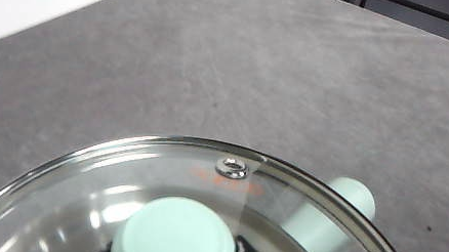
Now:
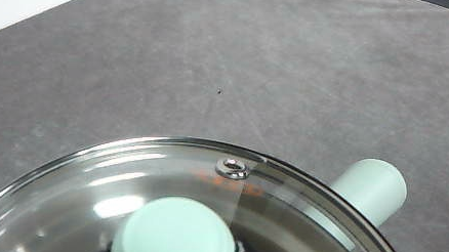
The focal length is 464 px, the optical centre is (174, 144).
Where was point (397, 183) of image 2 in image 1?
[366, 202]
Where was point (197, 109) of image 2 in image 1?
[193, 120]
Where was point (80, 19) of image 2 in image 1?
[85, 29]
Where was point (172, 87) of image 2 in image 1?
[171, 99]
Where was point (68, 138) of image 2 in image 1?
[71, 143]
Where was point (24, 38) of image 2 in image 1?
[31, 44]
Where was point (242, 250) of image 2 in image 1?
on the gripper
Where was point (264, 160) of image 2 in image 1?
moved
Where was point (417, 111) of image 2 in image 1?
[398, 132]
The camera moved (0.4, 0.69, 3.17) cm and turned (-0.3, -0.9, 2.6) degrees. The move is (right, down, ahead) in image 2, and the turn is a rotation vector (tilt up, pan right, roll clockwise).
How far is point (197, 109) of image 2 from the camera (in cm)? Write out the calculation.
In image 1: (193, 120)
Lens distortion: small
Without the rotation = (193, 120) rotated by (0.3, 0.9, -2.6) degrees = (199, 117)
Parallax in y = 117 - 109 = 8 px, too small to triangulate
Depth ≈ 48.3 cm
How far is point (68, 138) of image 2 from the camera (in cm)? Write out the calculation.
In image 1: (71, 143)
Lens distortion: small
Without the rotation = (71, 143) rotated by (0.3, 0.9, -2.6) degrees = (79, 145)
Parallax in x = 79 - 68 = 11 px
Pixels from centre = 79 - 174 = -95 px
Depth = (focal length × move right - pixels from centre × move ahead) / parallax = (464 × 0.4 - (-95) × 3.17) / 11 = (185.6 - (-301.15)) / 11 = 486.75 / 11 = 44.2 cm
